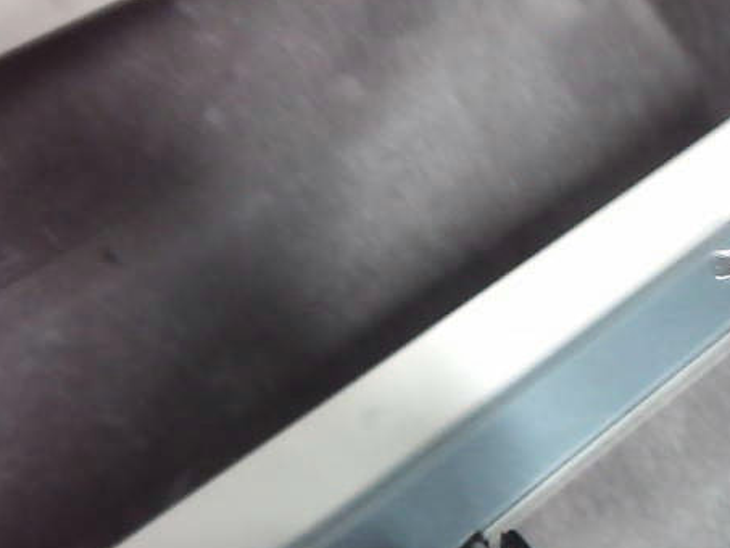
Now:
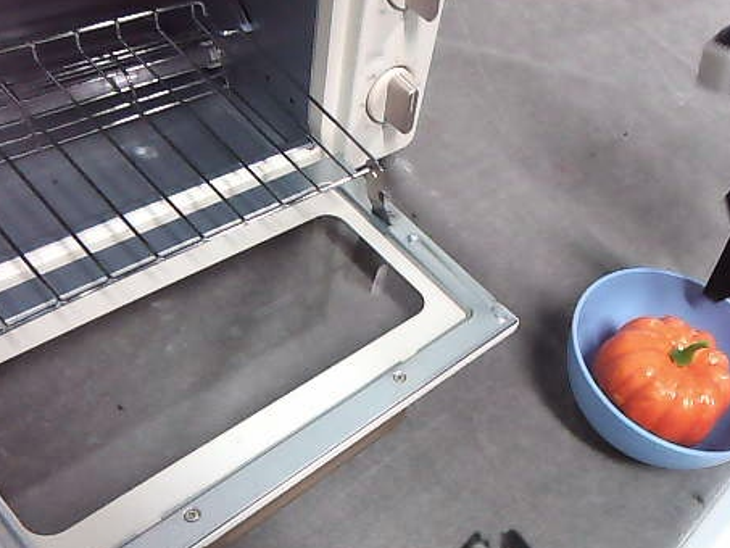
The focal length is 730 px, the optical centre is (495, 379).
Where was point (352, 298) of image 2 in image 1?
[589, 27]
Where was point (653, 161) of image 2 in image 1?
out of view
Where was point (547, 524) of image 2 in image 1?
out of view
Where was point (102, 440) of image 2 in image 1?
[79, 339]
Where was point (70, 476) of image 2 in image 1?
[13, 420]
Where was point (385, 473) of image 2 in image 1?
[640, 437]
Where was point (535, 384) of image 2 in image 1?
out of view
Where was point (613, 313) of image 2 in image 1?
out of view
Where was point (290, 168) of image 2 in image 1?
out of view
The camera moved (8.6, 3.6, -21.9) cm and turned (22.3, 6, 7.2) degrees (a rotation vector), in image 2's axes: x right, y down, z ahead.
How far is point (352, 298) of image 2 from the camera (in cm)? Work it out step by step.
Match in image 1: (589, 27)
Lens distortion: small
Without the rotation = (589, 27) rotated by (-22.3, -6, -7.2) degrees = (483, 332)
Disparity in x = 483 − 352 = 131 px
Pixels from centre = 483 − 495 = -12 px
Depth = (focal length × move right − pixels from centre × move ahead) ÷ disparity = (730 × 8.6 − (-12) × (-21.9)) ÷ 131 = (6278 − 262.8) ÷ 131 = 6015.2 ÷ 131 = 45.9 cm
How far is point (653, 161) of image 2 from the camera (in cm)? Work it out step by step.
Match in image 1: out of view, so can't triangulate
Estimated depth ≈ 63.5 cm
